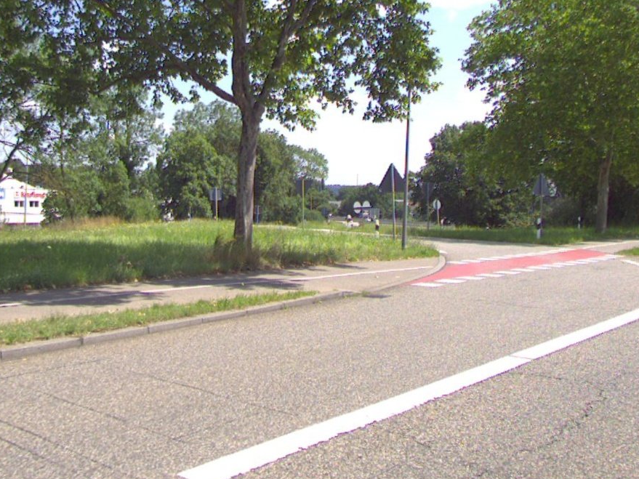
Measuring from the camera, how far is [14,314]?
27.3 feet

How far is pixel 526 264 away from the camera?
2010cm

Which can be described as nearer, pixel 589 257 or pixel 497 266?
pixel 497 266

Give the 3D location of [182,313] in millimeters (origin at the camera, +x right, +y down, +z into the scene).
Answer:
(-1721, 899, 8958)

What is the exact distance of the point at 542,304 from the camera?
1201 cm

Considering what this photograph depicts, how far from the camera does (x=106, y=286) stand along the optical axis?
466 inches

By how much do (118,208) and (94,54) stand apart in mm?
47685

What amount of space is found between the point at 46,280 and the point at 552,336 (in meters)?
7.54

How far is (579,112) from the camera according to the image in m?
39.6

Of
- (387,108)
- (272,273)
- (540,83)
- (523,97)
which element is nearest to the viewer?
(272,273)

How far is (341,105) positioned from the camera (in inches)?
821

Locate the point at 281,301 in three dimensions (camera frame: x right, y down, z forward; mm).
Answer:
(-574, 876, 10752)

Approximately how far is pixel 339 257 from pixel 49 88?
8813mm

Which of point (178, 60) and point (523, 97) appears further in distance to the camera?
point (523, 97)

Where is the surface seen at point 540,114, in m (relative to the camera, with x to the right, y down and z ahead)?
(11.06, -6.24, 39.67)

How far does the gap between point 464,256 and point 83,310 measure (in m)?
15.2

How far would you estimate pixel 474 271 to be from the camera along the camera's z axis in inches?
709

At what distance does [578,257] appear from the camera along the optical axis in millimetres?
23247

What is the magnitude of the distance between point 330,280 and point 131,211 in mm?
50189

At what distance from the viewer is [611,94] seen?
35.5 meters

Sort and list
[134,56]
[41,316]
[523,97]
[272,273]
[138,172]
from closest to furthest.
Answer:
[41,316], [272,273], [134,56], [523,97], [138,172]

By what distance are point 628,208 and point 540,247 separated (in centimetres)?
3846
